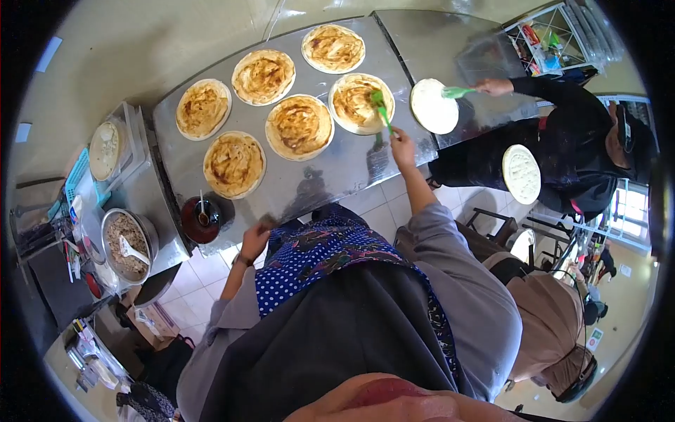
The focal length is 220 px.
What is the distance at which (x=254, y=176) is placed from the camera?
0.595m

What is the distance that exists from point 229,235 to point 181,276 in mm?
1211

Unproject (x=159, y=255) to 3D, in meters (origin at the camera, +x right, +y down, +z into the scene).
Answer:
(-0.601, 0.161, 0.534)

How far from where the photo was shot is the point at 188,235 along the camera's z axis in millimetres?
568

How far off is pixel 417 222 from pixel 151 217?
0.787 m

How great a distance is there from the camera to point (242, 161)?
0.582 meters

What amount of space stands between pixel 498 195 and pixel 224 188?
210.1cm

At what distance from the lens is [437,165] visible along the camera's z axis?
1.451 metres

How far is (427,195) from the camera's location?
0.478 meters

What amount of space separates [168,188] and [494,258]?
1.257 metres

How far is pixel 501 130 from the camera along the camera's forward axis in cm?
70.4

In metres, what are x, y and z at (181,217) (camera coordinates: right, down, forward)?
(-0.497, 0.028, 0.560)

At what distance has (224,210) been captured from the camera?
63.3 cm

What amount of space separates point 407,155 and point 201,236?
0.644m

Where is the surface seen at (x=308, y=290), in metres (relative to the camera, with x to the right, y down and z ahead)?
(-0.029, 0.084, 0.209)

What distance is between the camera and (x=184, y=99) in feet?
1.678

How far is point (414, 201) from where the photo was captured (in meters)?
0.493

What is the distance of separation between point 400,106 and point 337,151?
1095mm
